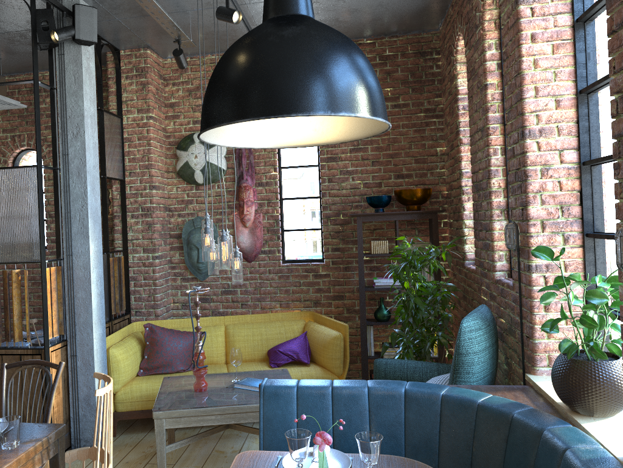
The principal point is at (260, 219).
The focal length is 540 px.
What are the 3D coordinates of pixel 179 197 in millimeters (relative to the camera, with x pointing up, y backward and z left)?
(224, -5369, 810)

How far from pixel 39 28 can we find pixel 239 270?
2221 millimetres

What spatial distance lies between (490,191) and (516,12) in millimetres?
1105

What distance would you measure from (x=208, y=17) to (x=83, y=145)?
4.89ft

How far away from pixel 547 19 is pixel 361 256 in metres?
2.52

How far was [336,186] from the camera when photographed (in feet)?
16.7

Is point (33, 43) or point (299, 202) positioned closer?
point (33, 43)

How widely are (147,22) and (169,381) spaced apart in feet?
9.43

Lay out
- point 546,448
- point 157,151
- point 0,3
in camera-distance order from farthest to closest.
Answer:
1. point 157,151
2. point 0,3
3. point 546,448

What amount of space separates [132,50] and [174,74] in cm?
49

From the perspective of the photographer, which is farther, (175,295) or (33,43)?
(175,295)

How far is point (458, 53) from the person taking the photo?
4.22m

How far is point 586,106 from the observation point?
2.56m

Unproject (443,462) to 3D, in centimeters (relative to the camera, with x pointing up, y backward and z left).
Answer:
(-106, -235, -80)

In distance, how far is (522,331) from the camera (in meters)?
2.75

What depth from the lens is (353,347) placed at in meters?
5.07

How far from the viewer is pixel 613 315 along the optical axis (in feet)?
6.89

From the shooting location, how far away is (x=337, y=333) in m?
4.42

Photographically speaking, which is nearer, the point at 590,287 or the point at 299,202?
the point at 590,287

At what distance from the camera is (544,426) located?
2.00 meters

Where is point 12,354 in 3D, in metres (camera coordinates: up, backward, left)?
(-0.93, -3.73, 1.72)

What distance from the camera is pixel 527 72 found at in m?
2.63

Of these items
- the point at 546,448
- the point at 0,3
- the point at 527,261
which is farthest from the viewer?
the point at 0,3
